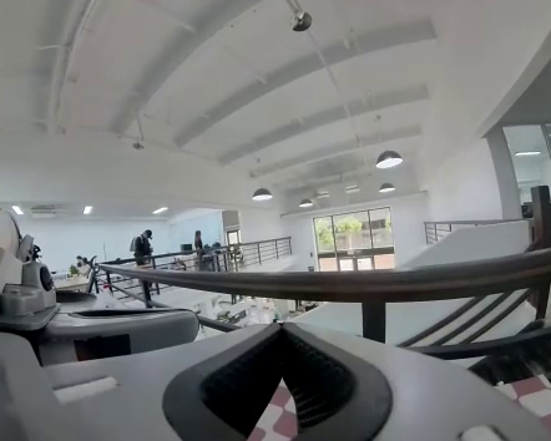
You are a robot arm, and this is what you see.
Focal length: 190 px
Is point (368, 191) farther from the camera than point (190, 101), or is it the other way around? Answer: point (368, 191)
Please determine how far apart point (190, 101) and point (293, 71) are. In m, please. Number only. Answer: 1.85
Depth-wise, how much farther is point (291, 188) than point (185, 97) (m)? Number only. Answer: 3.20
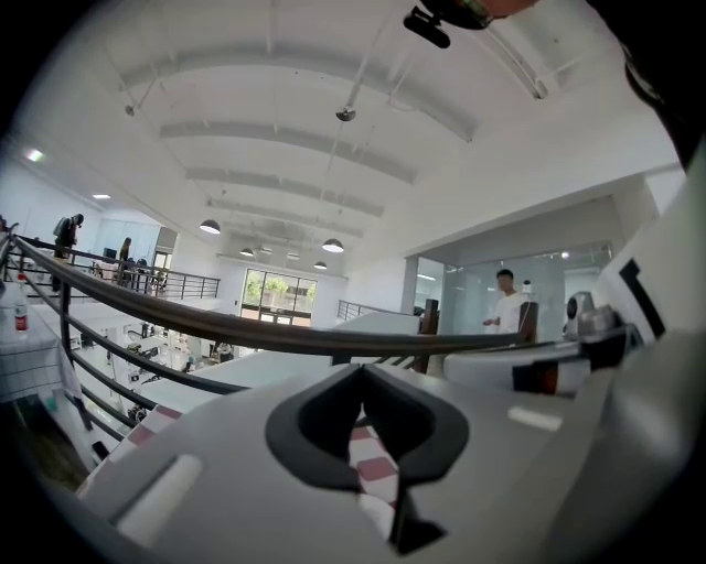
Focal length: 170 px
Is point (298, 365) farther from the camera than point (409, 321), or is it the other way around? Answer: point (409, 321)
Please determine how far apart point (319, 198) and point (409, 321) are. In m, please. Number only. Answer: 3.36
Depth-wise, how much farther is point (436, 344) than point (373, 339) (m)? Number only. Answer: 0.08
